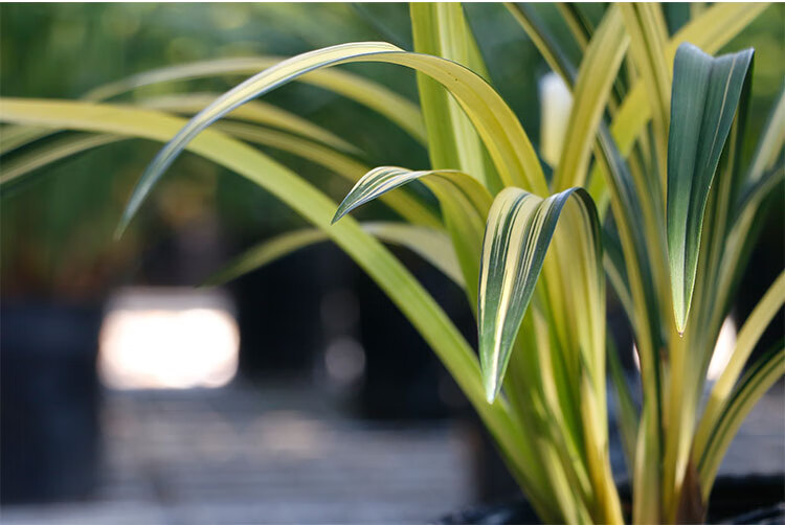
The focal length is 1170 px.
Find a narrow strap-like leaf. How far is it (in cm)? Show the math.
Position in the image: (441, 70)
Edge pixels: (164, 145), (510, 111)
Size in the image = √((510 − 164)² + (145 − 111)²) = 348 px
Real size ≈ 19.0 cm
Depth = focal length × real size / size in the image = 1170 × 19.0 / 348 = 63.9 cm
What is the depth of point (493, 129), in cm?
68.6
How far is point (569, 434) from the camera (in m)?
0.754
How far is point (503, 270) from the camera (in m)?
0.591
